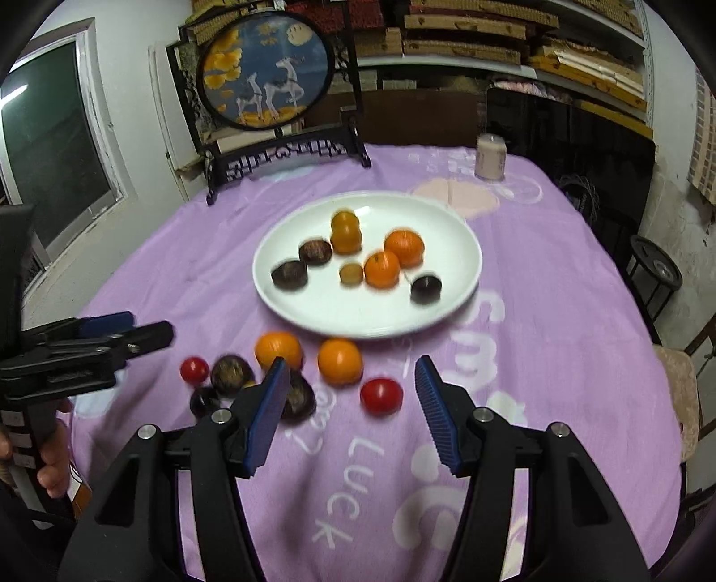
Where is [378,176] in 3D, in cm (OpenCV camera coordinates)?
(4.9, -23.7, 52.7)

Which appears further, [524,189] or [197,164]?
[197,164]

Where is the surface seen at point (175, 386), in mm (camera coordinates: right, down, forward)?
(-180, 94, 223)

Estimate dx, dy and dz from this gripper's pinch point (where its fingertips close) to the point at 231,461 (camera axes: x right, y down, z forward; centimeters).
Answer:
(-3.5, 0.9, -7.0)

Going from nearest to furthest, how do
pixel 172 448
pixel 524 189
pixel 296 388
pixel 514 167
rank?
pixel 172 448
pixel 296 388
pixel 524 189
pixel 514 167

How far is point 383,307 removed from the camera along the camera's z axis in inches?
10.51

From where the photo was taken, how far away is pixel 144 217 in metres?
1.086

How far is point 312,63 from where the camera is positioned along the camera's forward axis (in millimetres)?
439

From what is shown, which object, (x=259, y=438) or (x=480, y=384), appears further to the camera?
(x=480, y=384)

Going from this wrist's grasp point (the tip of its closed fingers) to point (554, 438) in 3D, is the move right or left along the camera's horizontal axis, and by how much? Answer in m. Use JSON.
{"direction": "right", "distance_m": 0.059}

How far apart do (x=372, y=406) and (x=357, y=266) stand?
147 millimetres

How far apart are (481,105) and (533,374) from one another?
1.187 m

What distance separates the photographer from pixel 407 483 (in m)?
0.154

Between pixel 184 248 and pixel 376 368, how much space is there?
399mm

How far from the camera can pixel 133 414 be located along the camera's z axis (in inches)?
7.70

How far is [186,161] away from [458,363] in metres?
1.693

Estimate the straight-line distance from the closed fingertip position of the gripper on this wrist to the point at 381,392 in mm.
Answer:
69

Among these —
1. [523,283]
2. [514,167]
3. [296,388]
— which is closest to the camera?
[296,388]

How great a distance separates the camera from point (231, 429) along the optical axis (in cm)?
7.0

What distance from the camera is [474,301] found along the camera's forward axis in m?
0.263

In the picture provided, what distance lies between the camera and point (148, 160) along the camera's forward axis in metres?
1.005

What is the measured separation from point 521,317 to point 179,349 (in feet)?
1.183

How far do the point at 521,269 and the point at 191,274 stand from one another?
0.440 m

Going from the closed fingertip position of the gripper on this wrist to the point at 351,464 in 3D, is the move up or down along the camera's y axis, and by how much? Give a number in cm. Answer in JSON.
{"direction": "down", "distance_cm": 8.8}

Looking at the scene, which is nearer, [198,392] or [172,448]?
[172,448]

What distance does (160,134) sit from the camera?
1.012 meters

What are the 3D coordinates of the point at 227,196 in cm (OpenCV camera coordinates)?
(-29.9, -22.4, 57.0)
